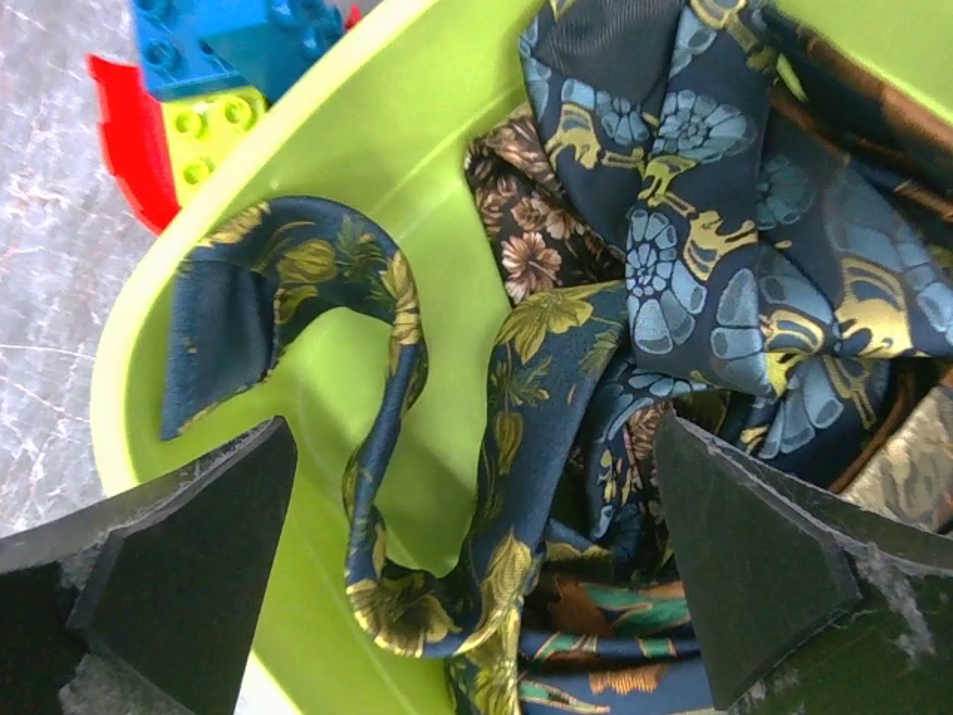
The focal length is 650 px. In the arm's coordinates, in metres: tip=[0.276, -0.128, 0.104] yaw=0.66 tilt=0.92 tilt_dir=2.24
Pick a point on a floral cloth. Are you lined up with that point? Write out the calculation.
Floral cloth: pixel (791, 276)
Spot straight below the gripper: (479, 412)
Error right in the picture ≈ 0.086 m
Error up in the picture ≈ 0.039 m
Picture right, in the arm's axes = (cos(yaw), sin(yaw)) = (cos(0.66), sin(0.66)) = (0.790, 0.613)
Picture up, in the arm's axes = (-sin(yaw), cos(yaw)) = (-0.613, 0.790)
Move = error right * picture right + error up * picture up = 0.086 * (0.790, 0.613) + 0.039 * (-0.613, 0.790) = (0.044, 0.084) m
Goal = tip + move = (0.276, -0.128) + (0.044, 0.084) = (0.320, -0.044) m
Distance to move = sqrt(0.044^2 + 0.084^2) = 0.095 m
Lined up (within 0.02 m)? 0.095 >= 0.02, so no
